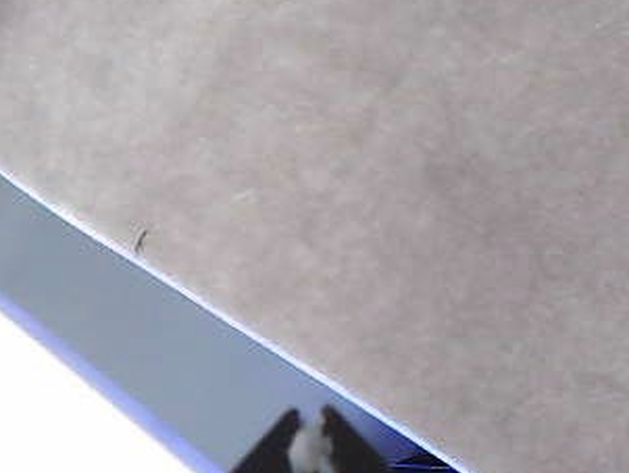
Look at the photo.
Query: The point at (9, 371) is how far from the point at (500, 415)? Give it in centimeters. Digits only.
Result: 21.5
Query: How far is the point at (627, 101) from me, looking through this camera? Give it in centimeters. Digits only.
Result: 28.7
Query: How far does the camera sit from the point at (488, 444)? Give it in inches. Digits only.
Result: 11.1
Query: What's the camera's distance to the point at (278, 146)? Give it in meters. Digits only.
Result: 0.353
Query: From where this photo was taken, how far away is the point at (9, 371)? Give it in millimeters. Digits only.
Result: 393
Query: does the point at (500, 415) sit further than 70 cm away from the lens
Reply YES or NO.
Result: NO
